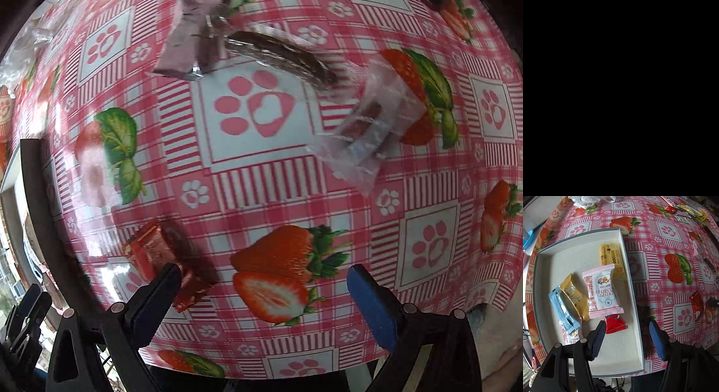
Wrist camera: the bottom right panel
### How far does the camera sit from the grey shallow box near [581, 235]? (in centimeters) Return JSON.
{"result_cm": 14.4}

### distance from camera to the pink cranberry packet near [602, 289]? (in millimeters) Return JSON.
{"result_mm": 129}

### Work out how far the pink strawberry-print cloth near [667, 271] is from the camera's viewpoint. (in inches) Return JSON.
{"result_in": 6.8}

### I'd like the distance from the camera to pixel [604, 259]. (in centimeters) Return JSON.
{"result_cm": 15.3}

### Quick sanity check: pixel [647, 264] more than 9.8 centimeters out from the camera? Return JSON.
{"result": true}

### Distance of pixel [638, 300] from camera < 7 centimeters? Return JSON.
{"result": false}

